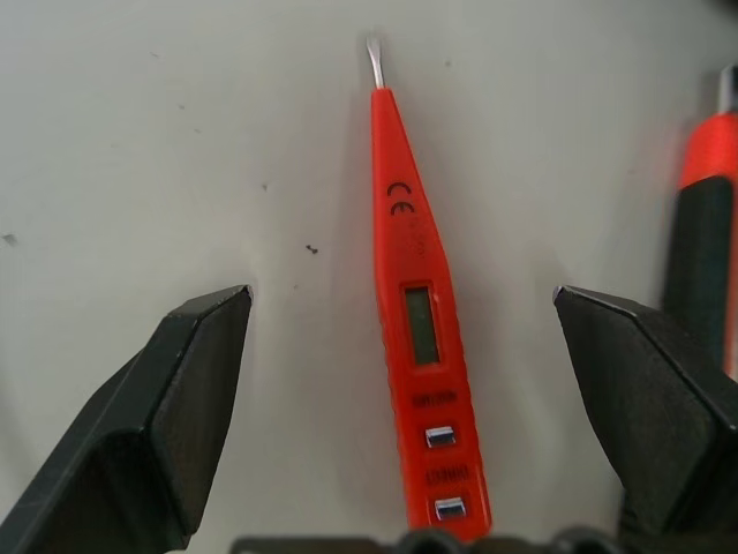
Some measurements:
<question>In the actual world, the point at [188, 382] is how far from the point at [684, 299] (centimeters)?</question>
<answer>10.6</answer>
<question>Under 15cm from the camera, the point at [572, 292]? (Y/N)</question>
<answer>Y</answer>
<question>Find the distance between the point at [437, 503] and the point at [430, 113]. I need it in centimeters.</question>
<answer>8.9</answer>
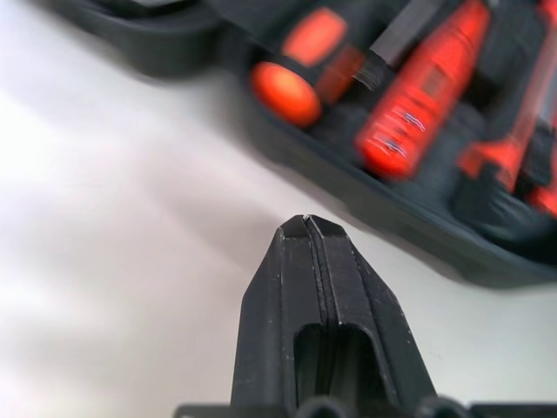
<question>In the actual world, the point at [245, 213] is how far from the point at [384, 204] (centimeters)?</question>
<answer>4.5</answer>
<question>Under 10cm from the camera, the point at [362, 290]? (Y/N)</question>
<answer>Y</answer>
<question>Find the distance between the point at [455, 401] and the point at [425, 185]. I need it in centimeters.</question>
<answer>7.7</answer>
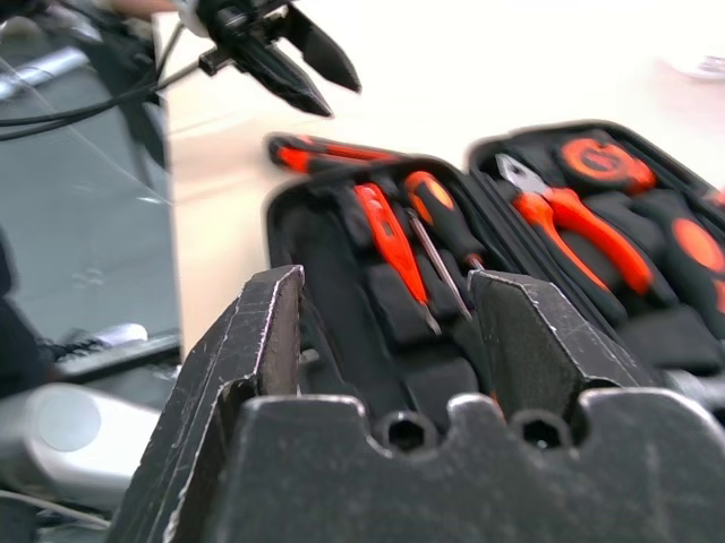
<question>In the actual world, the point at [316, 48] is how far from the point at [348, 448] (centimeters)?</question>
<answer>35.1</answer>
<question>Under 70cm from the camera, the point at [351, 178]? (Y/N)</question>
<answer>Y</answer>
<question>Find the distance between the point at [628, 287] and the point at [199, 177]. I need it in centimeters.</question>
<answer>31.7</answer>
